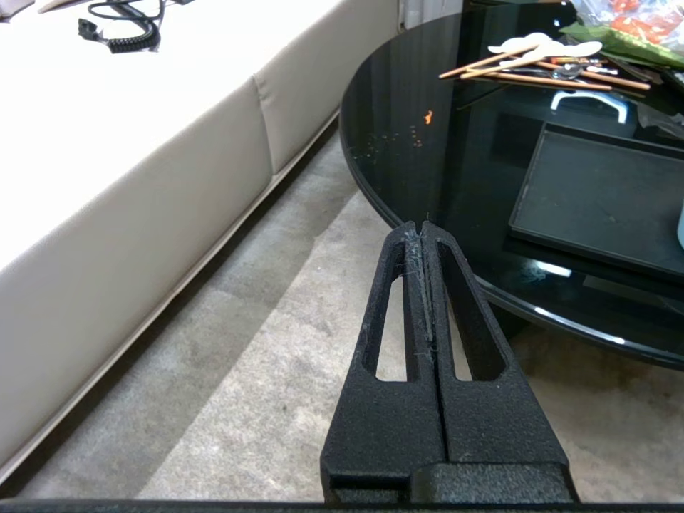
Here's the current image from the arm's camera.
Question: If I'm looking through this camera, how far away is the tray located at (599, 192)? (in cm)
Answer: 55.8 cm

Question: Point (46, 367) is how far from the camera? (in cm)
Answer: 69.8 cm

Question: Please tell me the depth of point (335, 238) as seen from the camera. (in cm)
Answer: 121.0 cm

Question: Taking 31 cm as the threshold, is point (86, 255) beyond it from the camera? Yes or no?
Answer: yes

Question: How big is the depth gap between point (309, 46) and point (674, 72)? (in cm)
Answer: 39.2 cm

Question: How far from the camera would you say point (47, 224) is? (in cm)
Answer: 64.4 cm

